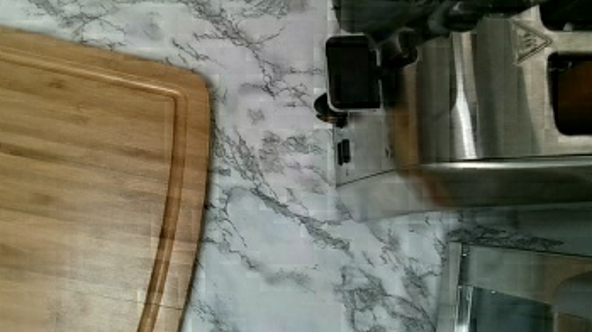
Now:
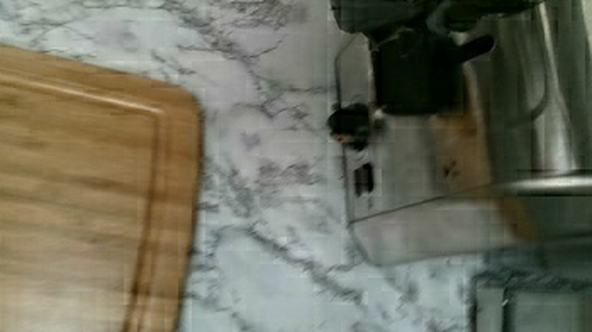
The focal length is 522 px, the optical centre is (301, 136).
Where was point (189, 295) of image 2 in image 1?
[206, 240]
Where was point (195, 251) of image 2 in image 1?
[211, 205]
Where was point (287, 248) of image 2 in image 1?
[286, 205]
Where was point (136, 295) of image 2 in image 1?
[163, 239]
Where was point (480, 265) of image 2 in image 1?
[454, 223]
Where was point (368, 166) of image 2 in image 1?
[346, 142]
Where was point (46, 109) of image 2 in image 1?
[88, 91]
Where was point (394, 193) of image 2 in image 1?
[360, 166]
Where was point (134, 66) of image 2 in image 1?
[157, 53]
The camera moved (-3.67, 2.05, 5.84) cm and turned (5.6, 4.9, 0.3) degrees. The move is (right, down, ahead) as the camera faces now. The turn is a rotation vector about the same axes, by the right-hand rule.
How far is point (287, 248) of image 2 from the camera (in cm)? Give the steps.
Same point in image 1: (286, 205)
Lens distortion: small
Without the rotation = (286, 205) rotated by (-5.6, -4.9, -0.3) degrees = (241, 259)
Shift in x = 241 − 287 = -46 px
Pixels from centre = 241 − 301 = -60 px
Depth = (focal length × move right − pixels from centre × move ahead) ÷ shift = (522 × (-3.67) − (-60) × 5.84) ÷ (-46) = (-1915.74 − (-350.4)) ÷ (-46) = -1565.34 ÷ (-46) = 34.0 cm
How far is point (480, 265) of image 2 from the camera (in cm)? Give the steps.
Same point in image 1: (454, 223)
Lens distortion: small
Without the rotation = (454, 223) rotated by (-5.6, -4.9, -0.3) degrees = (410, 273)
Shift in x = 410 − 480 = -70 px
Pixels from centre = 410 − 301 = 109 px
Depth = (focal length × move right − pixels from centre × move ahead) ÷ shift = (522 × (-3.67) − 109 × 5.84) ÷ (-70) = (-1915.74 − 636.56) ÷ (-70) = -2552.3 ÷ (-70) = 36.5 cm
